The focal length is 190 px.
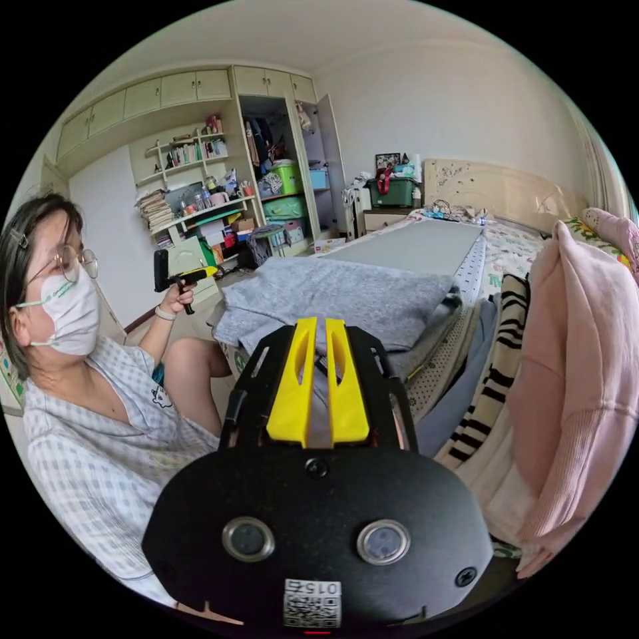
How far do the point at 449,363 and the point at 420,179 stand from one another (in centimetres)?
229.1

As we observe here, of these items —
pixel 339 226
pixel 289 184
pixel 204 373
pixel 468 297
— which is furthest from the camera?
pixel 339 226

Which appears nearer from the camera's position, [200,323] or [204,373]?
[204,373]

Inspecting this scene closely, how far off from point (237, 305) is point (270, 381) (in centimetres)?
35.0

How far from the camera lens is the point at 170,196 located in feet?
4.63

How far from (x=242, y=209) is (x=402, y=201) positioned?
1775 mm

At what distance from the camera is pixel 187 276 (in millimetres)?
425

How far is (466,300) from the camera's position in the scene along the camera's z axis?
0.32 m

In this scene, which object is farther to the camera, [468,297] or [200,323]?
[200,323]

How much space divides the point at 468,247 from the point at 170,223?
2250 millimetres

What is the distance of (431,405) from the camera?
0.607ft

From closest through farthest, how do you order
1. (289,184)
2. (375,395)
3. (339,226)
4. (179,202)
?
(375,395)
(179,202)
(289,184)
(339,226)

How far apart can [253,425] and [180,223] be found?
2.20 m

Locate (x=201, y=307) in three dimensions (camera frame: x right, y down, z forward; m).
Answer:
(-1.216, -0.179, 1.751)

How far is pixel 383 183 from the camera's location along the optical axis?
1637 mm

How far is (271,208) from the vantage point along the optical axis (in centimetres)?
204.3

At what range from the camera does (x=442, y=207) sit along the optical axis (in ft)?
4.25

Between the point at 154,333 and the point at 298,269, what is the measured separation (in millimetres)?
462

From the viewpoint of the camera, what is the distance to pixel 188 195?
57.64 inches

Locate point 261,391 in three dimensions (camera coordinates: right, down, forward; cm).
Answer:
(-2.3, 2.8, 7.3)

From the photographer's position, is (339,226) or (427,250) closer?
(427,250)

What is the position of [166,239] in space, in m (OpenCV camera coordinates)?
(-1.549, -0.871, 1.447)

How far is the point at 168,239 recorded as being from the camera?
145.4cm
